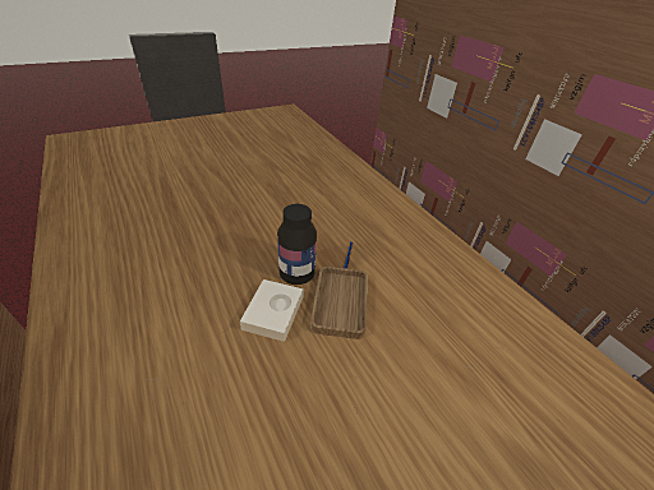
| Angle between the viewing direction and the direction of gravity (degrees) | 49 |
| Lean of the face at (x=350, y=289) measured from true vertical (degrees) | 90 |
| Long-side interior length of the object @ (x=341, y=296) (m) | 0.083 |
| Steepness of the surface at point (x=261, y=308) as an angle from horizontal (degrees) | 0 |
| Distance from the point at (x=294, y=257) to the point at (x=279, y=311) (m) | 0.061 |
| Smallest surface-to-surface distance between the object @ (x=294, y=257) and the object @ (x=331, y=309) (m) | 0.007 |
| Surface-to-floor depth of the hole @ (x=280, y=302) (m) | 0.007 |
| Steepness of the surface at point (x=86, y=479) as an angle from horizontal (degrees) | 0 |
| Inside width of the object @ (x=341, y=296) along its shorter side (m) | 0.051 |
